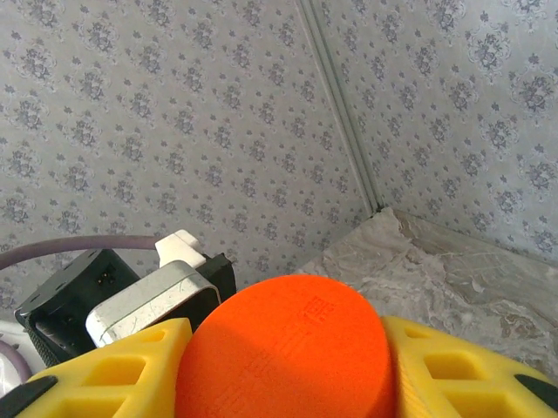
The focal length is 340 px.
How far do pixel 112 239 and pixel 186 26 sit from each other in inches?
24.28

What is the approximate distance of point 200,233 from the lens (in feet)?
2.54

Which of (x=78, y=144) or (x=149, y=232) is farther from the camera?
(x=149, y=232)

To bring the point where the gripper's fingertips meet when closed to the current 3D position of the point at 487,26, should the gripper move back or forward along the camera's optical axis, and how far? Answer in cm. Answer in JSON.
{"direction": "forward", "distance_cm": 37.2}

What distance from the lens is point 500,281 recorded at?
0.58 m

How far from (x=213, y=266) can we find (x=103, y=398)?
8.5 cm

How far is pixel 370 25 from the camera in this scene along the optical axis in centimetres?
64.1

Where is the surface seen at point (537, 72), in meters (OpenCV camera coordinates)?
(0.339, -0.181, 0.445)

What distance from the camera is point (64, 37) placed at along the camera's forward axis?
58.2 centimetres

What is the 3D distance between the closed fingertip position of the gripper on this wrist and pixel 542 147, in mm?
565

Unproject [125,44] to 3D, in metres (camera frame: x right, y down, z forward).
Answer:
(-0.284, -0.304, 0.622)

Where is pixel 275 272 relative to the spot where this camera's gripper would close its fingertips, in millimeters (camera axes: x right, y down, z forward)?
(-14, 128, 796)

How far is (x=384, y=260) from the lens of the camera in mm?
738

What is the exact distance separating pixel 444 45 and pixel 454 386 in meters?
0.60

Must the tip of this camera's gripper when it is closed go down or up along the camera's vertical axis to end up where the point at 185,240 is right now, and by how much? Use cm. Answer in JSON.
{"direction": "up", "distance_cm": 2.1}

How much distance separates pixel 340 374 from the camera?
0.235 ft

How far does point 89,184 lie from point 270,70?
0.44 m

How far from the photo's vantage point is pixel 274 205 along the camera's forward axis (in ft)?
2.75

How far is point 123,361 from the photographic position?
0.234ft

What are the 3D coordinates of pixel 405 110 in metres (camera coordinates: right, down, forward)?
(0.253, -0.200, 0.684)

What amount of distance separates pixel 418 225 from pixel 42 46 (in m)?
0.82

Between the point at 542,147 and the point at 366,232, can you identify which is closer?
the point at 542,147

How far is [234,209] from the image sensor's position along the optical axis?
0.80 meters

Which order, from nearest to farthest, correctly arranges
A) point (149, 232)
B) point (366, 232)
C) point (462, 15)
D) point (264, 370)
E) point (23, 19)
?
point (264, 370)
point (462, 15)
point (23, 19)
point (149, 232)
point (366, 232)

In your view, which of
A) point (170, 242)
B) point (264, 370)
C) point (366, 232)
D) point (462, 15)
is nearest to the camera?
point (264, 370)

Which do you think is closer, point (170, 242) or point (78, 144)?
point (170, 242)

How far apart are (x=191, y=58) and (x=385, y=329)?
27.76 inches
